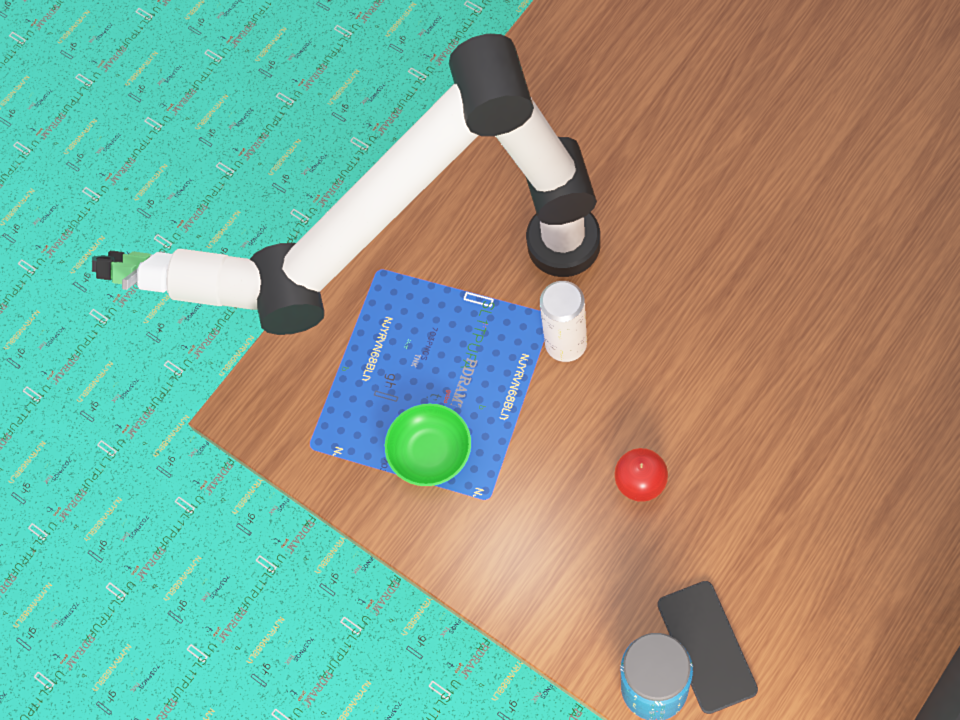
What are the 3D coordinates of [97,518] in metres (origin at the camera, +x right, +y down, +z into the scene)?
(-0.661, 0.274, 2.536)

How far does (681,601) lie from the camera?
1.71 meters

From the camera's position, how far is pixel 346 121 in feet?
9.17

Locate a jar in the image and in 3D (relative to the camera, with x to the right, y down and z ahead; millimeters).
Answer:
(655,676), at (186, 336, 1559)

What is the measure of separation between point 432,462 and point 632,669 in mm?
389

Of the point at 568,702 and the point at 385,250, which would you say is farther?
the point at 568,702

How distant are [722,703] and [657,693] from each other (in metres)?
0.15

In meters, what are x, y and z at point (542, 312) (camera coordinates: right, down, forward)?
(0.074, -0.056, 1.742)

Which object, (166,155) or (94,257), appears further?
(166,155)

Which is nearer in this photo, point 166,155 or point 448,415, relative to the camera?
point 448,415

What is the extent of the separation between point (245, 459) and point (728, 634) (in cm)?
62.9

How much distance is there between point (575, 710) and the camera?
2.34 meters

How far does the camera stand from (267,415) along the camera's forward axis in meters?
1.86

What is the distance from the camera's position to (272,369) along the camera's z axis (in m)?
1.88

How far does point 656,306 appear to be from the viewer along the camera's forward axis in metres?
1.87

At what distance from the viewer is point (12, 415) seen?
2.62 metres

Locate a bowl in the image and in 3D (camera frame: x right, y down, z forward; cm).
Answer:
(427, 444), at (-6.5, 10.5, 182.1)

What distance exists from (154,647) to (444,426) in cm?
88.4

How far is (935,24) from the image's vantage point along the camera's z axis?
1.99m
